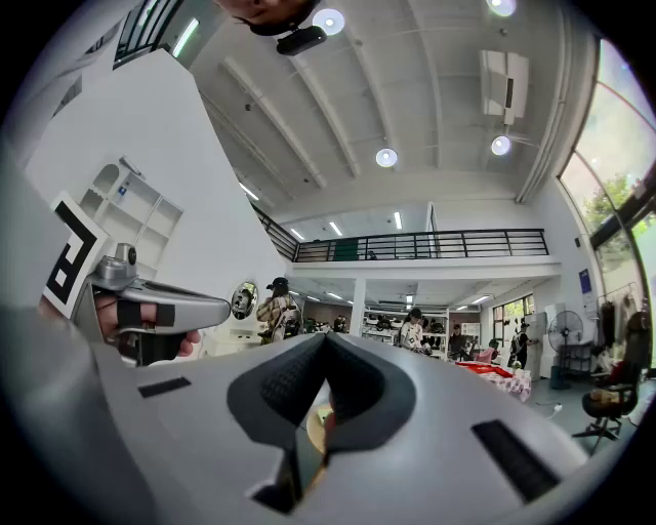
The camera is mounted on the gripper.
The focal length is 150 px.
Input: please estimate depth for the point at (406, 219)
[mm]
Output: I'd say 6097 millimeters.
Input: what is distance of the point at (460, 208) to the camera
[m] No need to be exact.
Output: Approximately 3.67 meters.
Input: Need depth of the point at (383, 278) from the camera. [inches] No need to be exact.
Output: Depth: 147 inches.
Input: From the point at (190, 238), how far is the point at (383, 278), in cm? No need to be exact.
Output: That's roughly 382 centimeters.
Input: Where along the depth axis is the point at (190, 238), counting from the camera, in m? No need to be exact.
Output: Its depth is about 1.38 meters.
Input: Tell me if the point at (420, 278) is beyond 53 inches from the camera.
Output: Yep.
